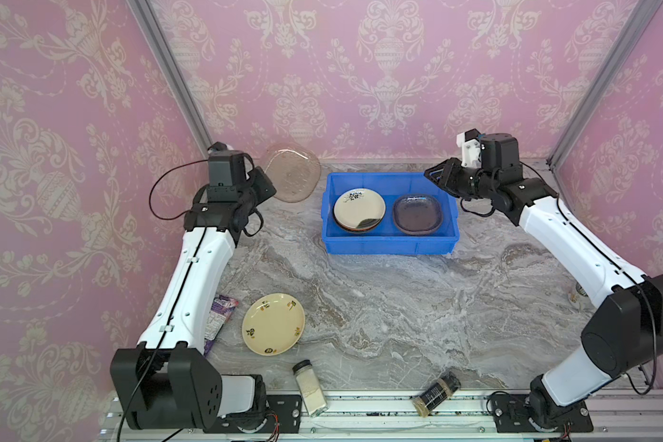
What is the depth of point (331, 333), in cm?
86.8
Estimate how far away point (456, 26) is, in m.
0.91
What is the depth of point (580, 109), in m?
1.08
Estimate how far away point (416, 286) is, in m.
0.94
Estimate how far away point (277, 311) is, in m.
0.90
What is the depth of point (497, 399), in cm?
76.6
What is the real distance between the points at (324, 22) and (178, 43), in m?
0.40
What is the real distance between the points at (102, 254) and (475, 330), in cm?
86.4
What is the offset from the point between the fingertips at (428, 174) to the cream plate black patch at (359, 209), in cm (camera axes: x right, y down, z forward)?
-16.7, 9.0, 23.1
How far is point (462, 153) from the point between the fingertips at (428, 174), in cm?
10.5
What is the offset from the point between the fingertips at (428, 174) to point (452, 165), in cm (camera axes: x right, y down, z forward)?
3.1, -1.2, -10.7
